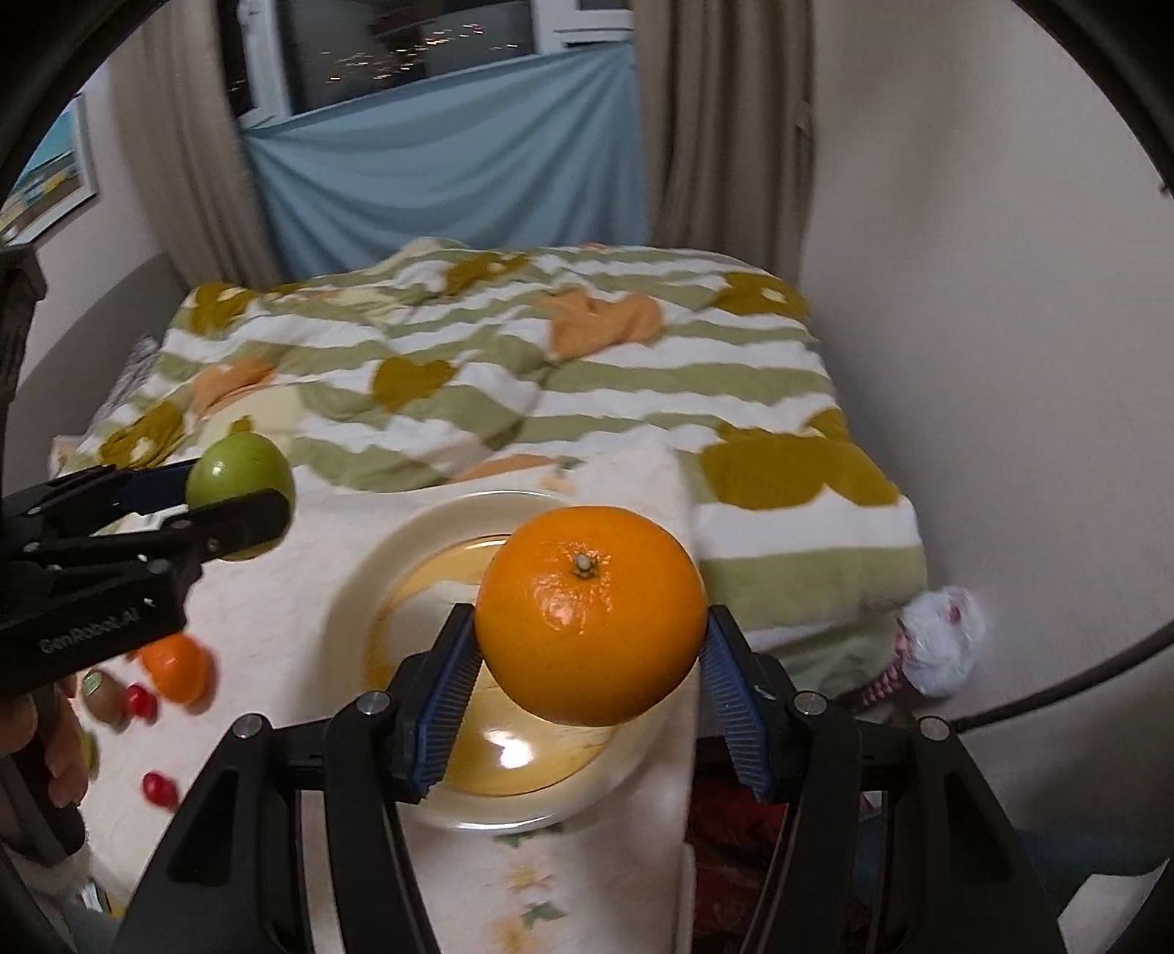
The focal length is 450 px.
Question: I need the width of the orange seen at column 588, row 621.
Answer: 2 inches

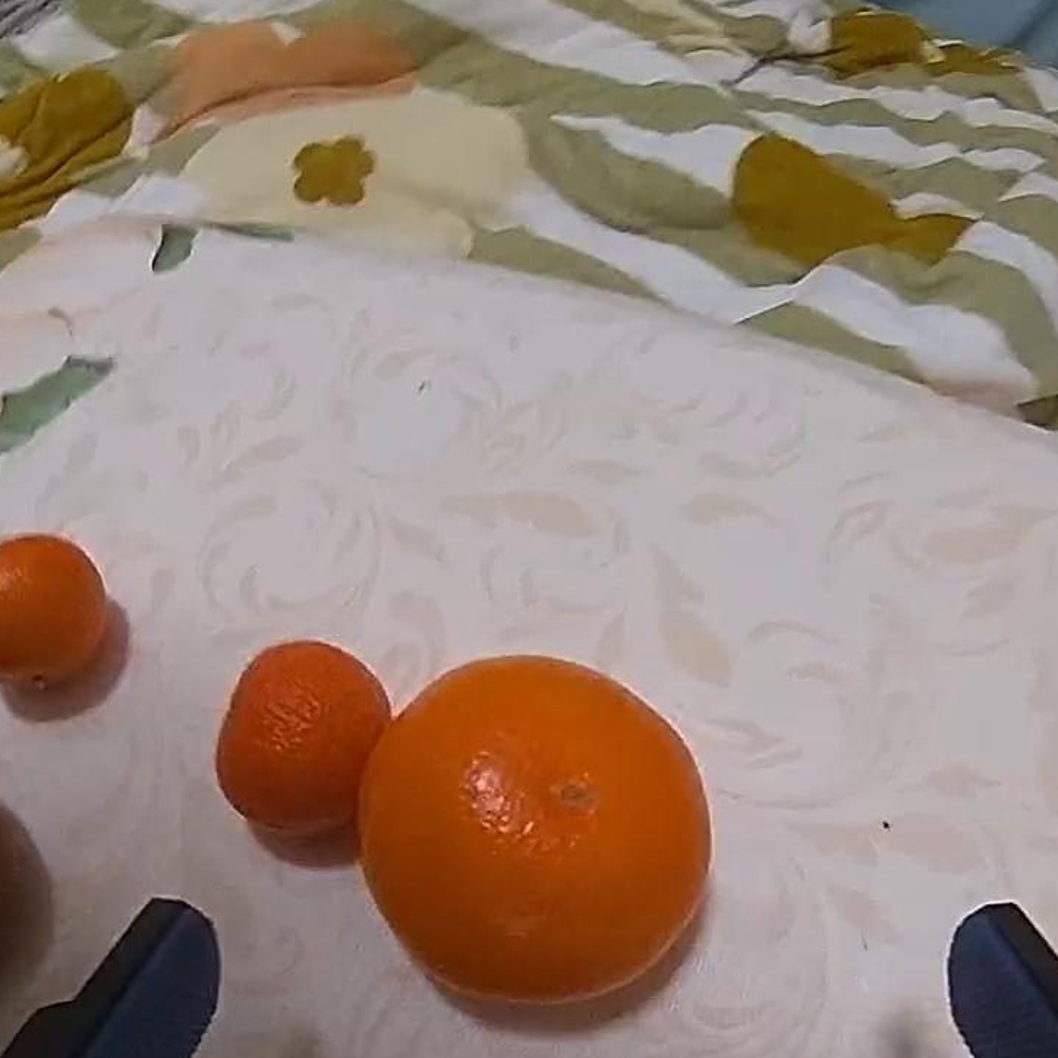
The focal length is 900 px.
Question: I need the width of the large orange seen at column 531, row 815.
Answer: 2 inches

